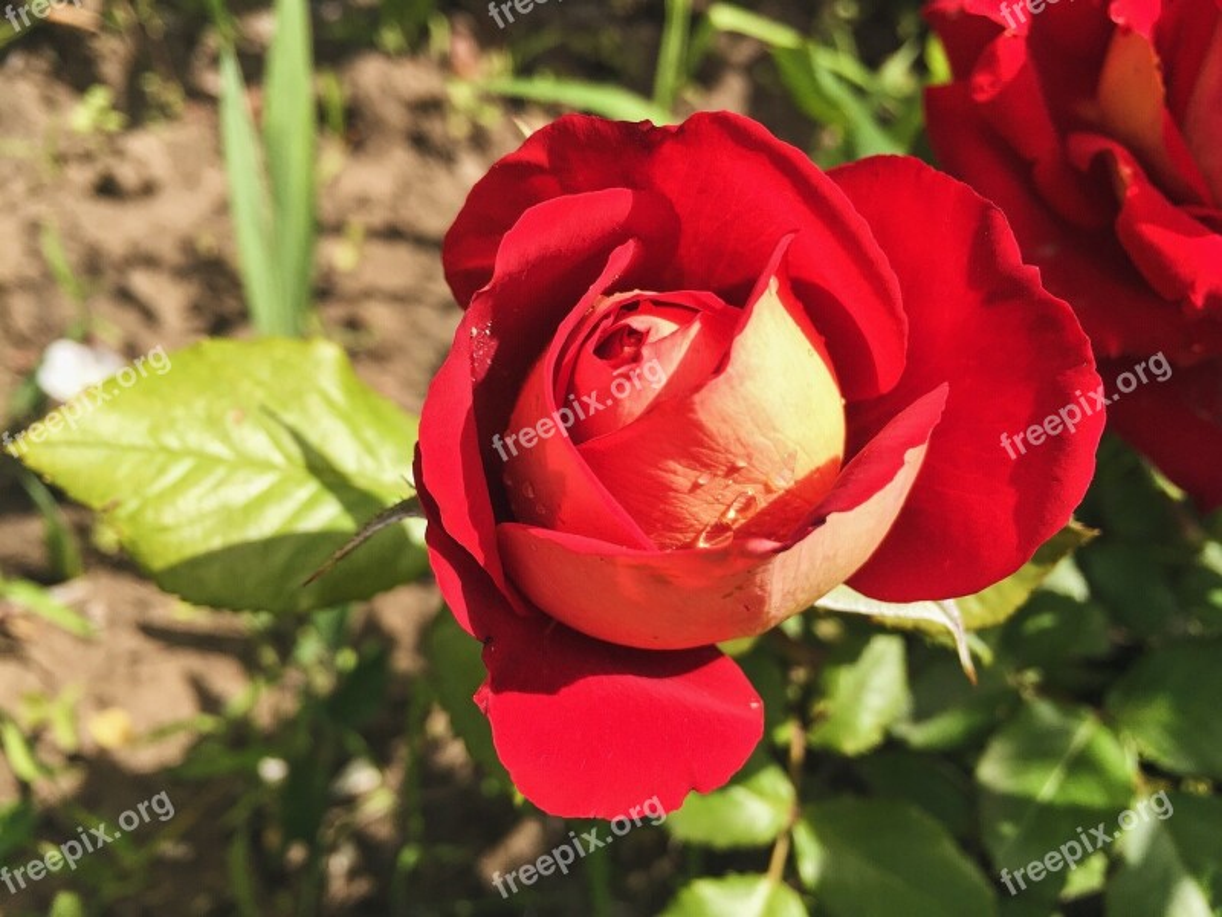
(1) For this photo, is the outer petal at (x=711, y=226) or the green blade of grass at (x=248, y=200) closer to the camera?
A. the green blade of grass
B. the outer petal
Solution: B. the outer petal
(2) How far is the rose bloom at (x=721, y=431) from me, looking through this camera?
A. 294 mm
B. 173 mm
Solution: B. 173 mm
(3) If I'm looking through this camera, how far away is the green leaf at (x=245, y=476)?
A. 160 mm
B. 106 mm
C. 240 mm
Solution: C. 240 mm
(4) distance from camera to the small white stone at (x=75, y=369)?
A. 358 mm
B. 175 mm
C. 730 mm
D. 1492 mm
Solution: A. 358 mm
(5) The surface at (x=846, y=674) closer than 620 mm to the lens?
A. Yes
B. No
Solution: A. Yes
(6) Estimate how far from the lens the surface at (x=35, y=661) is.
A. 1601 mm
B. 359 mm
C. 759 mm
Solution: B. 359 mm
(7) The surface at (x=568, y=766) — depth?
A. 19 mm
B. 40 mm
C. 175 mm
D. 83 mm
Solution: C. 175 mm
(8) Give me the depth of the surface at (x=625, y=338).
A. 92 mm
B. 47 mm
C. 180 mm
Solution: C. 180 mm
